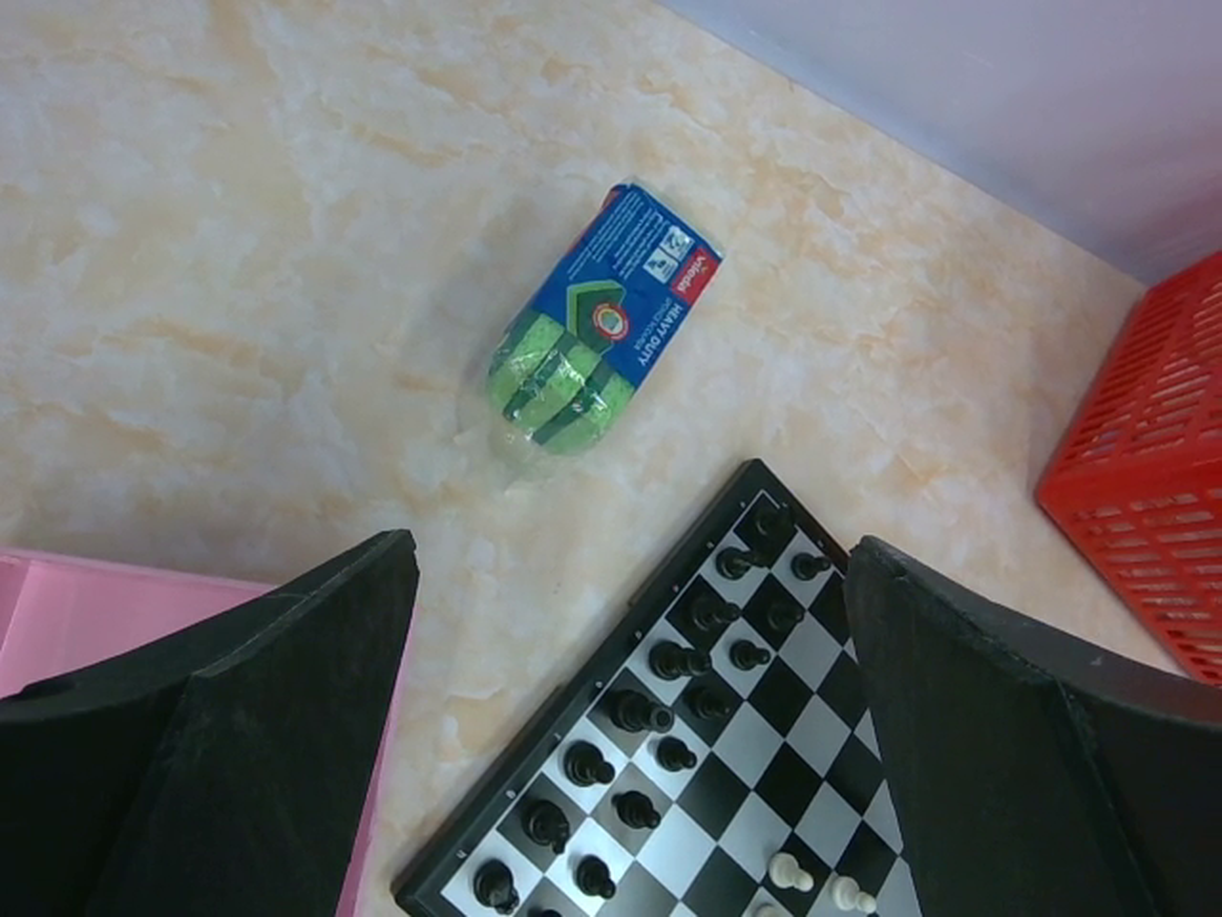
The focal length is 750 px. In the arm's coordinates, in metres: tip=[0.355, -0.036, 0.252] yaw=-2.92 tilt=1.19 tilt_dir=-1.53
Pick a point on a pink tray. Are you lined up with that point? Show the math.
Pink tray: pixel (73, 612)
Where the gripper would land if it went straight down: (433, 626)
Offset right in the picture: about -0.144 m
Offset up in the picture: about 0.001 m
Picture right, in the arm's axes = (cos(yaw), sin(yaw)) = (cos(-2.92), sin(-2.92)) = (-0.976, -0.220)
Picture up, in the arm's axes = (-sin(yaw), cos(yaw)) = (0.220, -0.976)
Move = offset right * picture right + offset up * picture up = -0.144 * (-0.976, -0.220) + 0.001 * (0.220, -0.976) = (0.141, 0.031) m
Goal = tip + move = (0.355, -0.036) + (0.141, 0.031) = (0.496, -0.005) m
Length of the move = sqrt(0.141^2 + 0.031^2) = 0.144 m
Lined up (within 0.02 m)? 0.144 >= 0.02, so no
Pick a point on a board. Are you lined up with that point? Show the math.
Board: pixel (787, 774)
Where the gripper would land if it went straight down: (433, 626)
Offset right in the picture: about 0.186 m
Offset up in the picture: about -0.073 m
Picture right, in the arm's axes = (cos(yaw), sin(yaw)) = (cos(-2.92), sin(-2.92)) = (-0.976, -0.220)
Picture up, in the arm's axes = (-sin(yaw), cos(yaw)) = (0.220, -0.976)
Move = offset right * picture right + offset up * picture up = 0.186 * (-0.976, -0.220) + (-0.073) * (0.220, -0.976) = (-0.198, 0.030) m
Goal = tip + move = (0.355, -0.036) + (-0.198, 0.030) = (0.157, -0.006) m
Length of the move = sqrt((-0.198)^2 + 0.030^2) = 0.200 m
Lined up (within 0.02 m)? 0.200 >= 0.02, so no
